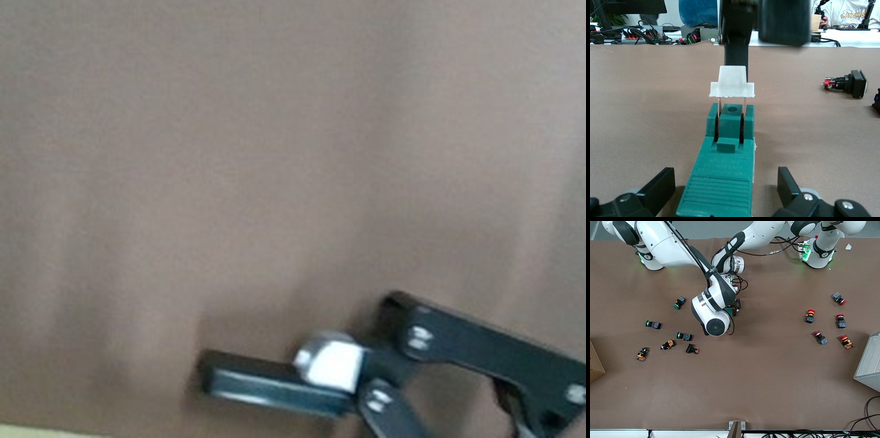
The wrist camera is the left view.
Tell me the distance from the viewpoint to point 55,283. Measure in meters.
Estimated at 0.206 meters.

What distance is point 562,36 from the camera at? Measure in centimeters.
Estimated at 27.8 centimeters.

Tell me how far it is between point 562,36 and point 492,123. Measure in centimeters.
Somewhere around 3.9 centimeters.

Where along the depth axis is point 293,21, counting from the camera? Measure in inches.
About 9.0 inches from the camera.

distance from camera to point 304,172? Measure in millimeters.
About 237 millimeters from the camera.

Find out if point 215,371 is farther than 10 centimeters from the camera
yes

